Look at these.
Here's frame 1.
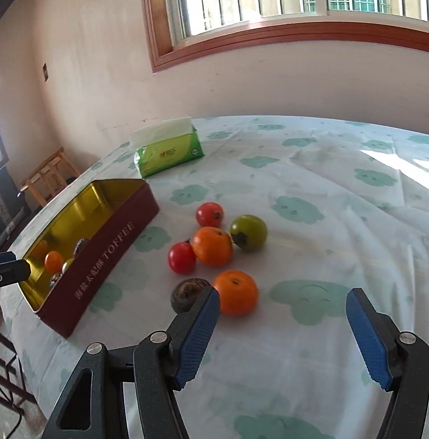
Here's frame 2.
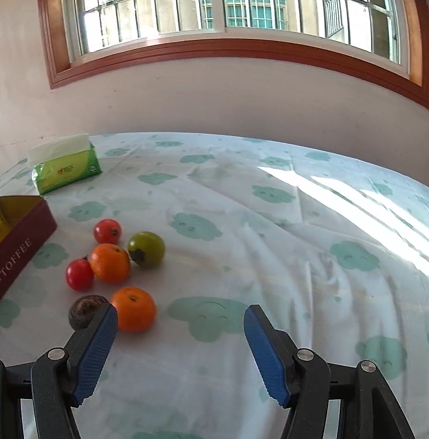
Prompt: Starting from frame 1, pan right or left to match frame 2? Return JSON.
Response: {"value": "right"}

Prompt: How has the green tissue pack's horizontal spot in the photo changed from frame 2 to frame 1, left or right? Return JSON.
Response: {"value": "right"}

